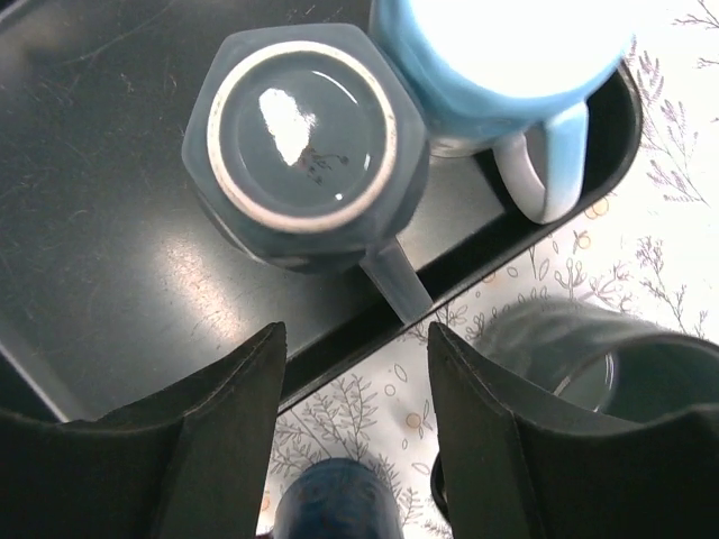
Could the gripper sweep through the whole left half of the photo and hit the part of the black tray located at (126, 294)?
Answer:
Yes
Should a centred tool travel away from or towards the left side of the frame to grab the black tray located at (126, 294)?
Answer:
Towards
